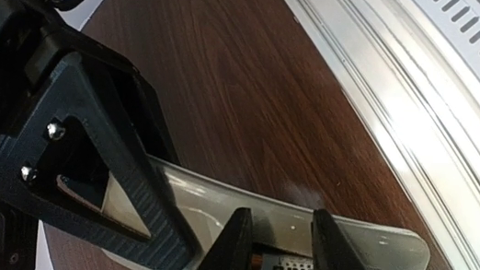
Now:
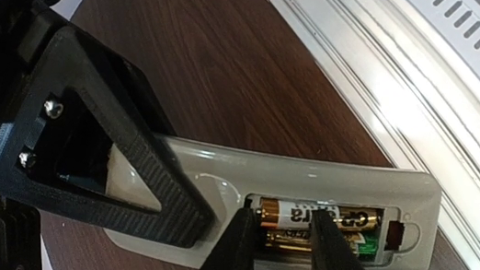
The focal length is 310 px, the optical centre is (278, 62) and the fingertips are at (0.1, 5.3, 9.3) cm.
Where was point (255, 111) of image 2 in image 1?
[275, 135]
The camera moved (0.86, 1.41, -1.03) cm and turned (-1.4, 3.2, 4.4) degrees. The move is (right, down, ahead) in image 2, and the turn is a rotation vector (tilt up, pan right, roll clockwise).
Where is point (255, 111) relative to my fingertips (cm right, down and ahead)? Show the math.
Match in image 1: (275, 135)
Lens distortion: too large to triangulate
Estimated depth: about 27.4 cm
Right of the camera = (x - centre x) * depth / focal length = (255 - 278) * 27.4 / 310 = -2.0 cm
Down from the camera = (y - centre y) * depth / focal length = (111 - 62) * 27.4 / 310 = 4.3 cm
From the fingertips = (right, down, depth) - fingertips = (-2.0, 4.3, 27.4) - (0.1, 5.3, 9.3) = (-2.1, -1.0, 18.1) cm
Between the fingers? no
